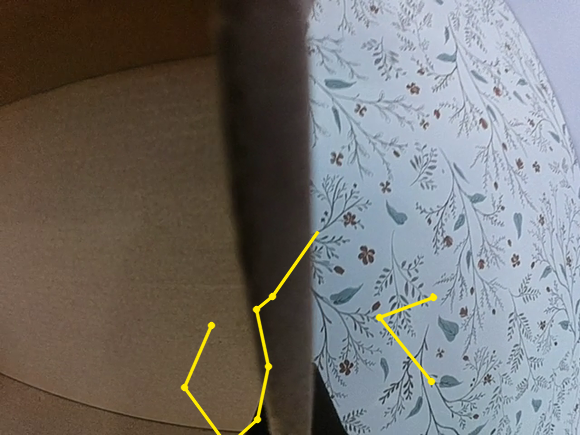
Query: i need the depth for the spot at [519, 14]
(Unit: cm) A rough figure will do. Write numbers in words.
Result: Thirty-eight centimetres
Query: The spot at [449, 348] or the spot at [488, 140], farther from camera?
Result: The spot at [488, 140]
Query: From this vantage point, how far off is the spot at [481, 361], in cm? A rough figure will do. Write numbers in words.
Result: Twenty-seven centimetres
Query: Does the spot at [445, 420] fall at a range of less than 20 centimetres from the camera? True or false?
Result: False
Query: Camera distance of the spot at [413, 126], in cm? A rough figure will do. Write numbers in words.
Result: Thirty-one centimetres
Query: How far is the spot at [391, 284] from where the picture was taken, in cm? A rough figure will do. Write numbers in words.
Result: Twenty-seven centimetres
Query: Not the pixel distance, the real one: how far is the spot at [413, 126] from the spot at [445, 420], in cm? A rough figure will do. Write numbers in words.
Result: Thirty-three centimetres
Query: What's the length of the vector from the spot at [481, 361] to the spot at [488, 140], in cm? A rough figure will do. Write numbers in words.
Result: Twenty-six centimetres
